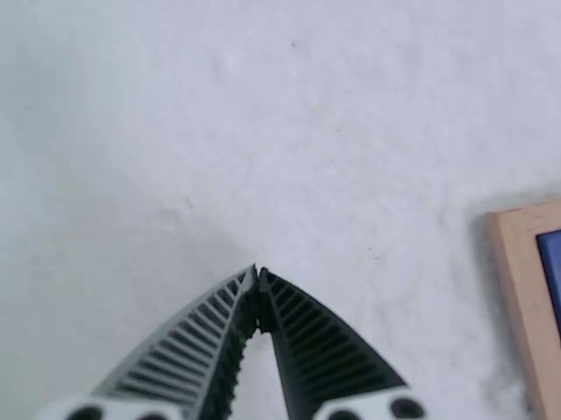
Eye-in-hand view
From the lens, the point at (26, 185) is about 5.4 in away.
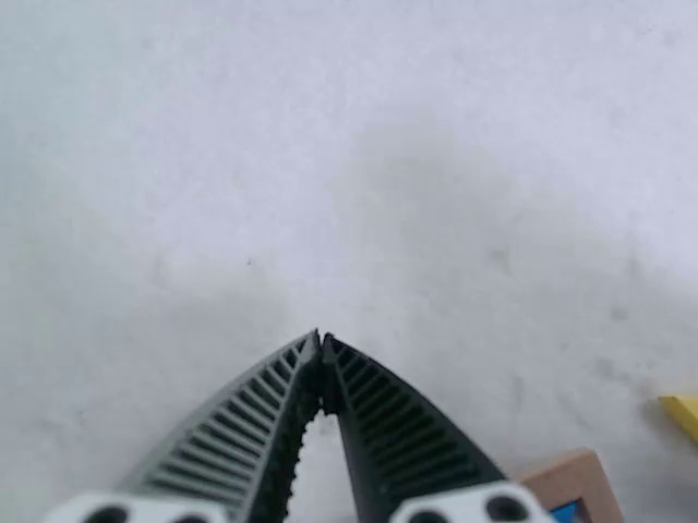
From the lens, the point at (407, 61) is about 6.5 in away.
